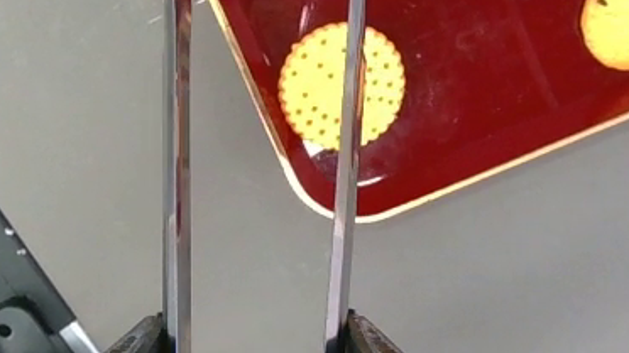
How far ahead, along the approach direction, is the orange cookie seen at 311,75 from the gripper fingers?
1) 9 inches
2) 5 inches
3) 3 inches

2)

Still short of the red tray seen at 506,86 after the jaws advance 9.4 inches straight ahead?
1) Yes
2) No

2)

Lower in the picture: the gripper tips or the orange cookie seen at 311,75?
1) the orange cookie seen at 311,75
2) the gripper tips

2)

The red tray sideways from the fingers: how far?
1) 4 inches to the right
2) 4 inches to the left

1)

